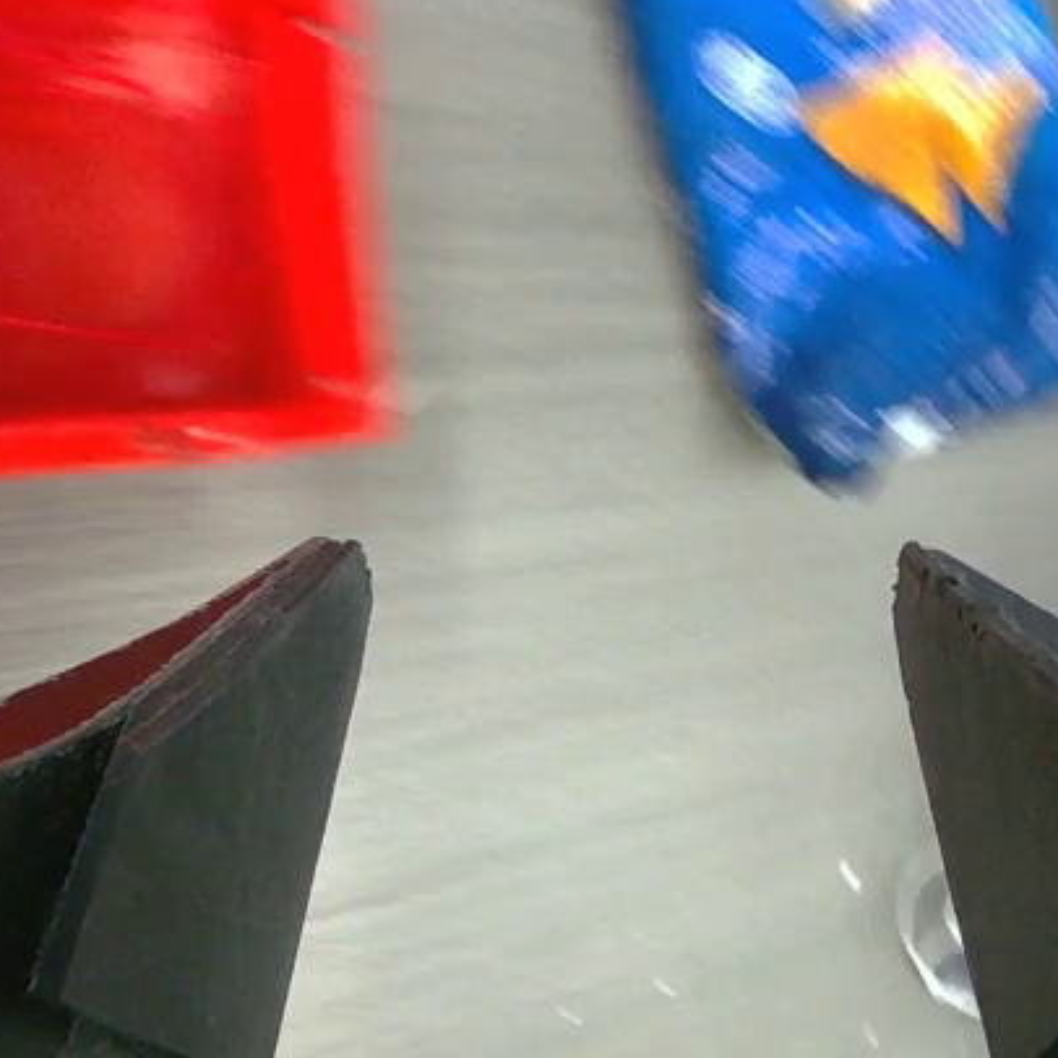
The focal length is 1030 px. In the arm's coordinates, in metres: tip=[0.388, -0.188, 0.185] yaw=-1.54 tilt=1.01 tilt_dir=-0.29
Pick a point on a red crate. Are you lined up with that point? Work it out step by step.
Red crate: pixel (89, 230)
Going straight down, the gripper lands at: (369, 531)
Gap right in the image ≈ -0.076 m
Gap up in the image ≈ 0.079 m
Image right, in the arm's axes = (cos(yaw), sin(yaw)) = (cos(-1.54), sin(-1.54)) = (0.031, -1.000)
Image up, in the arm's axes = (-sin(yaw), cos(yaw)) = (1.000, 0.031)
Move = gap right · image right + gap up · image up = -0.076 · (0.031, -1.000) + 0.079 · (1.000, 0.031) = (0.077, 0.078) m
Goal = tip + move = (0.388, -0.188) + (0.077, 0.078) = (0.465, -0.110) m
Length of the move = √(0.077² + 0.078²) = 0.110 m
Lined up (within 0.02 m)? 0.110 ≥ 0.02, so no
